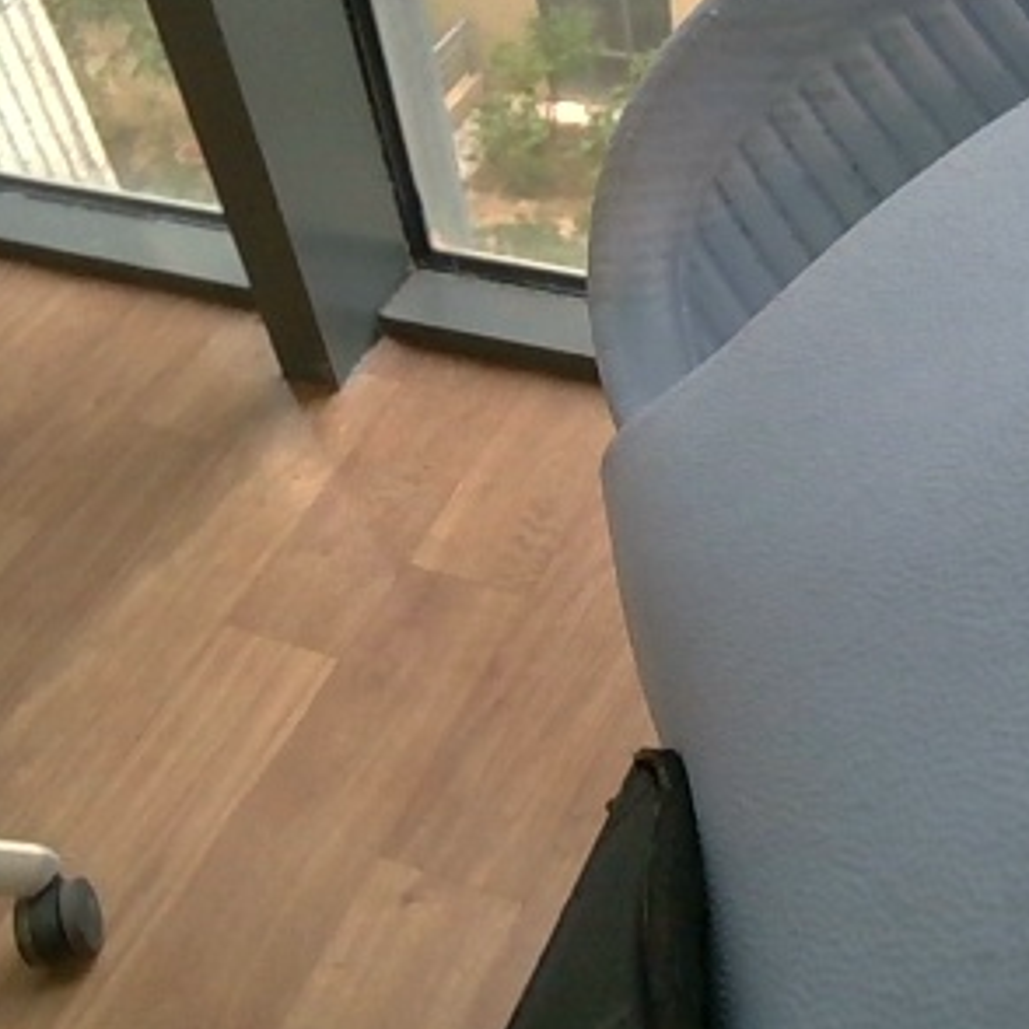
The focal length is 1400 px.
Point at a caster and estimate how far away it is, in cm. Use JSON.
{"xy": [57, 918], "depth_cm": 85.0}
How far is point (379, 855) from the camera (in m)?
0.898
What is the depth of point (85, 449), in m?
1.224
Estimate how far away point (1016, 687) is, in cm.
7.1
